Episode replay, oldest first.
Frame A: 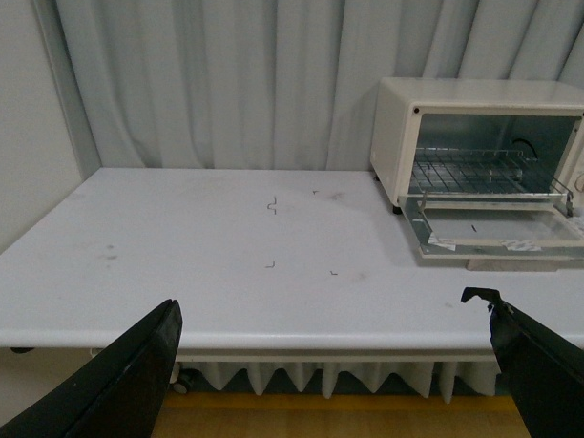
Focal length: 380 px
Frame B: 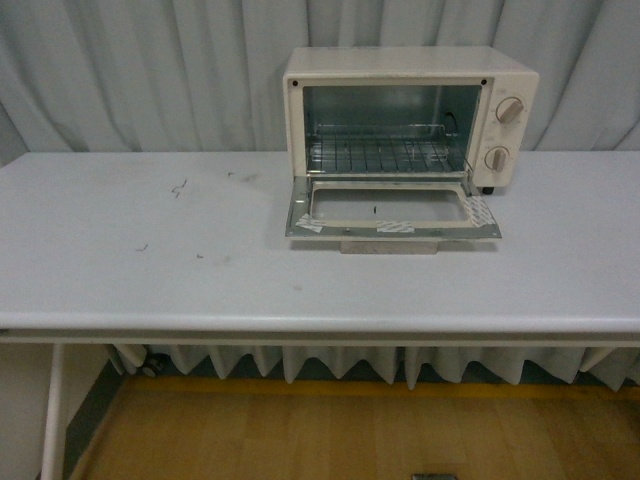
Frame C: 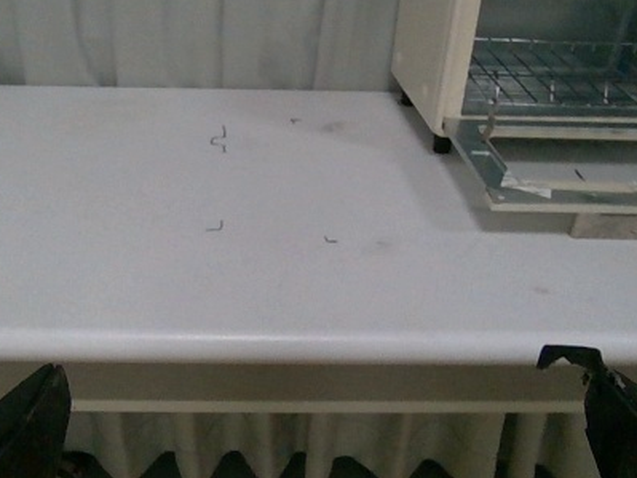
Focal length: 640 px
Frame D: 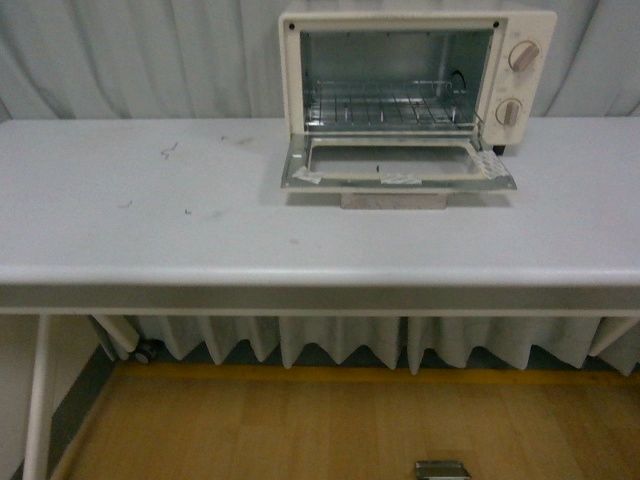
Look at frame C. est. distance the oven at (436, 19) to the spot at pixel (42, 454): 60.1 cm.
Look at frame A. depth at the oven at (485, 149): 74.4 cm.
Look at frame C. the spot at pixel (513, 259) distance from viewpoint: 51.0 cm.
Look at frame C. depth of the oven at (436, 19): 61.7 cm.
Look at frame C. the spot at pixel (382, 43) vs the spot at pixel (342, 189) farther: The spot at pixel (382, 43).
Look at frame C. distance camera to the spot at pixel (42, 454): 8.7 cm.
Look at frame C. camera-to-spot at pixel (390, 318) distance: 44.0 cm.
